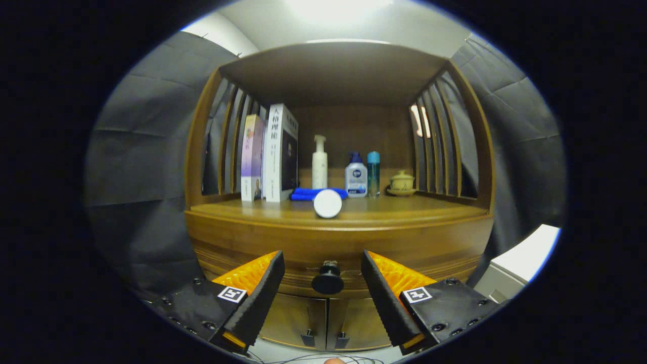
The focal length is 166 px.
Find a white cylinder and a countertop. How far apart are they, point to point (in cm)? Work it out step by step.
White cylinder: pixel (328, 203), depth ~ 21.1 cm
Countertop: pixel (404, 210), depth ~ 26.1 cm
Difference across the image ~ 13.3 cm
Depth difference = 26.1 - 21.1 = 5.0 cm
Total distance = sqrt(difference across the image**2 + depth difference**2) = sqrt(13.3**2 + 5.0**2) = 14.2 cm
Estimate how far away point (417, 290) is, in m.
0.064
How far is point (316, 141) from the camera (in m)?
0.446
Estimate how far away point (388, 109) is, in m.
0.513
